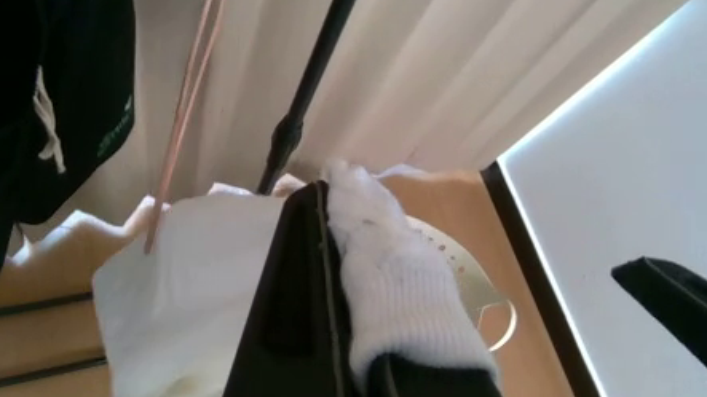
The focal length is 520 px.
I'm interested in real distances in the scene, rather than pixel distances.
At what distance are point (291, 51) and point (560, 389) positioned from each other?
126.4cm

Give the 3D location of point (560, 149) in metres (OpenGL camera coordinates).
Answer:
(0.575, 0.138, -1.560)

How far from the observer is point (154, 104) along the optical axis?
38.08 inches

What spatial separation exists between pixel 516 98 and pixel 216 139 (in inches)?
30.60

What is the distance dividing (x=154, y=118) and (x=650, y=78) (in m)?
1.12

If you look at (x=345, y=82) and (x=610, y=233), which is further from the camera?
(x=610, y=233)

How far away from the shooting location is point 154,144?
108.7 cm

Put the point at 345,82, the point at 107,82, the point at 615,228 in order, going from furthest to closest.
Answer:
the point at 615,228, the point at 345,82, the point at 107,82

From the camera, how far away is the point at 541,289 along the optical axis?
1.68 meters

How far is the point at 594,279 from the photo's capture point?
1.51 m

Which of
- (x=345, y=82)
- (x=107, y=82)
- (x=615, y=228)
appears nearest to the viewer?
(x=107, y=82)

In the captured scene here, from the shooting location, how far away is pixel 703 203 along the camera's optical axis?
1.23 metres

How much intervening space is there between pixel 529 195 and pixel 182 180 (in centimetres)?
104.9

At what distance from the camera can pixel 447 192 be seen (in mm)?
1795

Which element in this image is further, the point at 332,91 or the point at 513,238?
the point at 513,238

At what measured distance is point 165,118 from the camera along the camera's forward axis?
1.01 meters

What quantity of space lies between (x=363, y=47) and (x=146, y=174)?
586mm

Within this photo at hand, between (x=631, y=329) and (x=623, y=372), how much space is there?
0.13m

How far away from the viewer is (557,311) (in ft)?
5.36

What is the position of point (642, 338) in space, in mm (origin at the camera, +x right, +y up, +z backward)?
(724, -357, -1402)

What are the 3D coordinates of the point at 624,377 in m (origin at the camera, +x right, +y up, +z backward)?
(0.713, -0.476, -1.458)

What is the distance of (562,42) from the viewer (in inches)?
48.42

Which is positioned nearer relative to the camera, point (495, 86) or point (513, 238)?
point (495, 86)
